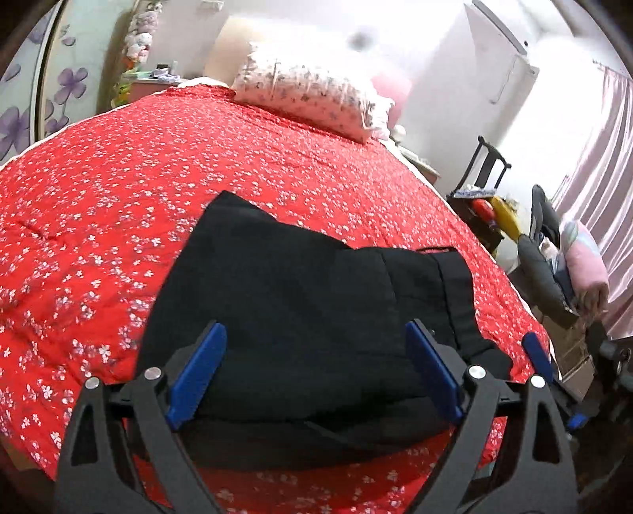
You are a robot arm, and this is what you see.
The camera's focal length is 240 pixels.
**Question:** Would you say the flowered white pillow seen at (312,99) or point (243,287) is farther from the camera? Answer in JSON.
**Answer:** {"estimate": "flowered white pillow seen at (312,99)"}

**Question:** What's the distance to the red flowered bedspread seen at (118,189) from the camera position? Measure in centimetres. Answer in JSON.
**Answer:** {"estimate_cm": 25.2}

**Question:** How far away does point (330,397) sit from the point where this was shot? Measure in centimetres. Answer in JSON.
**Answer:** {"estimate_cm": 14.0}

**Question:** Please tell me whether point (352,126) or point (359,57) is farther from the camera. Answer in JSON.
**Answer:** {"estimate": "point (359,57)"}

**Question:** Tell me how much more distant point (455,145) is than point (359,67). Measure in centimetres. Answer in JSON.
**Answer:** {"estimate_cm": 49.3}

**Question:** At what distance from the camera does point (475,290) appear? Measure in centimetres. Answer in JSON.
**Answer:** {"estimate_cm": 45.6}

